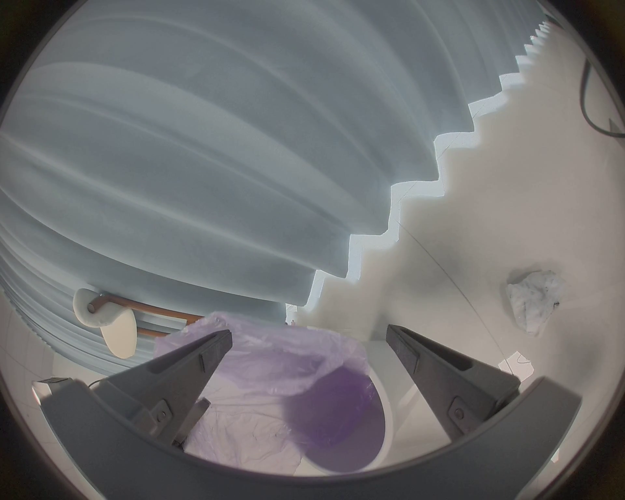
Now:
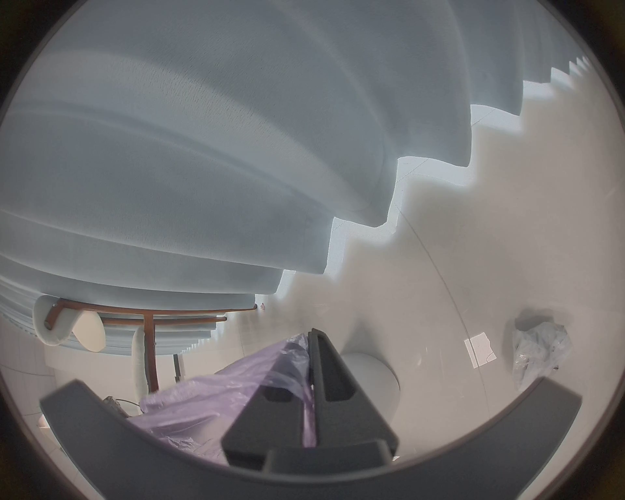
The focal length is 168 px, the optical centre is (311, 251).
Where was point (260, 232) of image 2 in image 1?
[301, 238]
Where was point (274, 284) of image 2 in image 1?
[306, 293]
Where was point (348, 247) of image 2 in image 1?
[364, 257]
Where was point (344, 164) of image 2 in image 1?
[353, 188]
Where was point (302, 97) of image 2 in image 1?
[328, 154]
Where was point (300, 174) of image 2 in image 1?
[329, 196]
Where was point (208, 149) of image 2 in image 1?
[274, 182]
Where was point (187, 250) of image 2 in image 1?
[257, 241]
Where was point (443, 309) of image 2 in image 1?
[444, 287]
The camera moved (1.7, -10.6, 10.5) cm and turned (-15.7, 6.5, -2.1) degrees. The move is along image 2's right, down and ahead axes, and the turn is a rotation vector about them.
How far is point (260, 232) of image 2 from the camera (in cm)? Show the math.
Same point in image 1: (301, 238)
Lens distortion: small
With the camera's turn undone = (301, 238) rotated by (15.7, -6.5, 2.1) degrees = (282, 188)
Shift in y = 188 - 232 = -44 px
Pixels from centre = 188 - 251 = -63 px
Depth = (focal length × move down - pixels from centre × move ahead) / shift = (168 × (-10.6) - (-63) × 10.5) / (-44) = (-1780.8 - (-661.5)) / (-44) = -1119.3 / (-44) = 25.4 cm
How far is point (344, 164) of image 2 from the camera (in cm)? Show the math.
Same point in image 1: (353, 188)
Lens distortion: too large to triangulate
Estimated depth ≈ 17.0 cm
